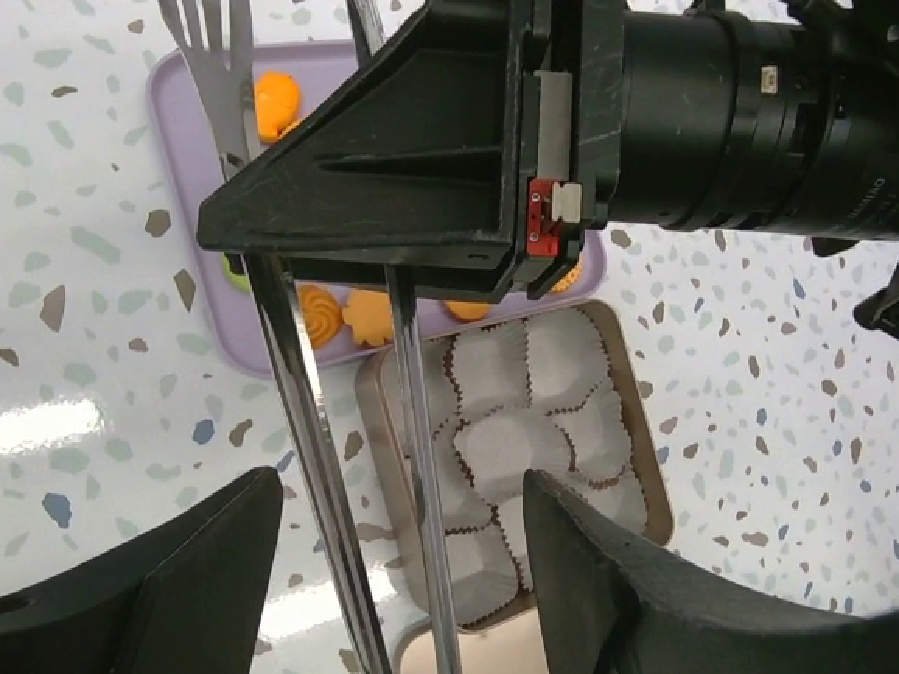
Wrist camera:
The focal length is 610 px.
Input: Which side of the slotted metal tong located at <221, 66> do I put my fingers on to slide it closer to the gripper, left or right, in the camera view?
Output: Left.
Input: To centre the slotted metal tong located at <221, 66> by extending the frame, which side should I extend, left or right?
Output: Left.
